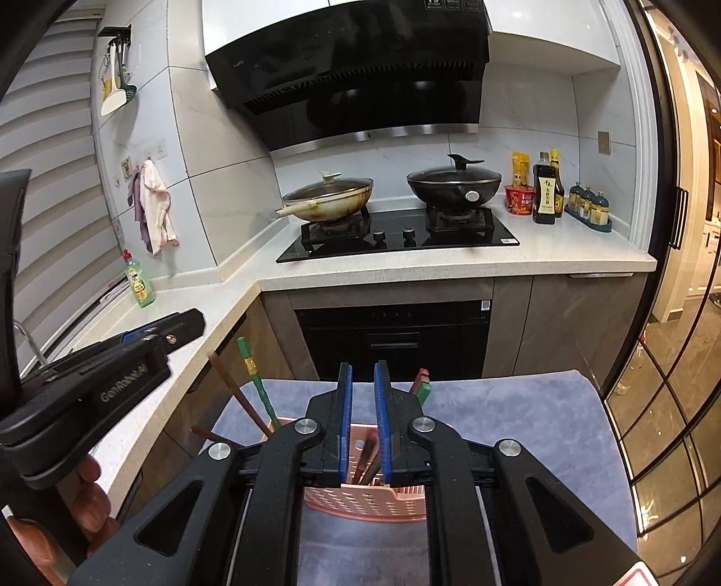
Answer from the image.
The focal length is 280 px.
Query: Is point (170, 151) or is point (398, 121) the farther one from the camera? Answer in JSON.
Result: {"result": "point (398, 121)"}
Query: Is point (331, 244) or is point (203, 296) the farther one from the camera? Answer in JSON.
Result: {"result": "point (331, 244)"}
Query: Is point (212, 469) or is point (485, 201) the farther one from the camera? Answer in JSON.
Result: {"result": "point (485, 201)"}
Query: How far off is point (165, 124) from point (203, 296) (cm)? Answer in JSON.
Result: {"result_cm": 57.0}
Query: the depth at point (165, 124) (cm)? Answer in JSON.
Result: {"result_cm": 55.0}
